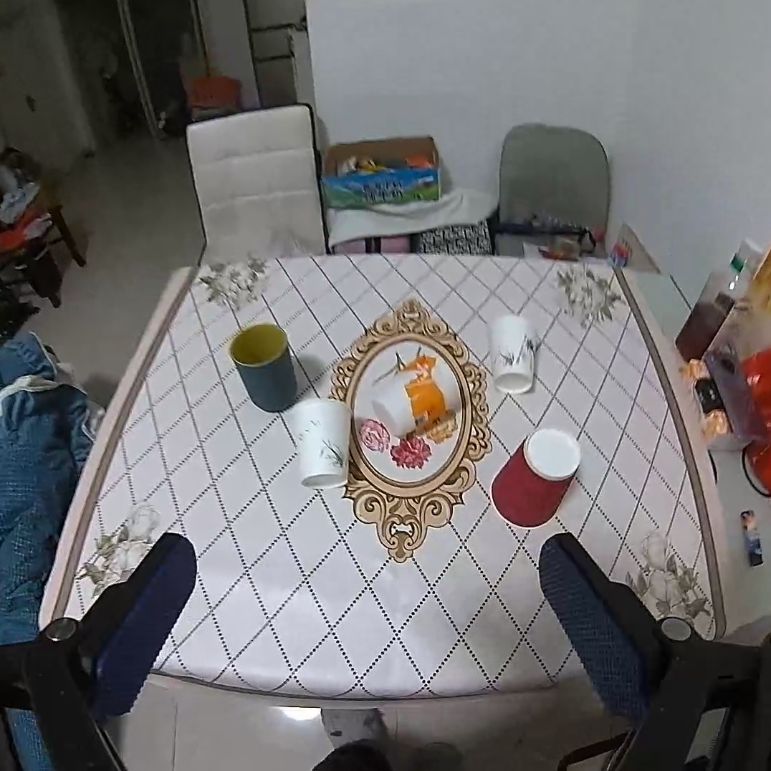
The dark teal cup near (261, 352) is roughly 6.6 centimeters across.
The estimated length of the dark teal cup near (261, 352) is 11.6 centimeters.
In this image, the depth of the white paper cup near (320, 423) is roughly 49.5 centimeters.
